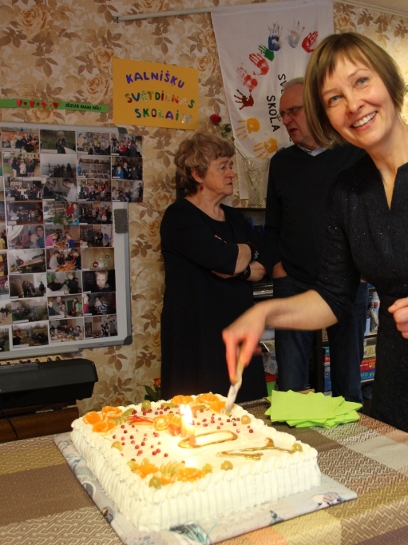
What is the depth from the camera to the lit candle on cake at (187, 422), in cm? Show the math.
Edge pixels: (186, 404), (191, 446)
Physical size across the view ~ 7.8 cm
Size in the image = sqrt((191 - 186)**2 + (446 - 404)**2) = 42 px
Focal length ~ 600 px
Depth = focal length * physical size / size in the image = 600 * 7.8 / 42 = 111.4 cm
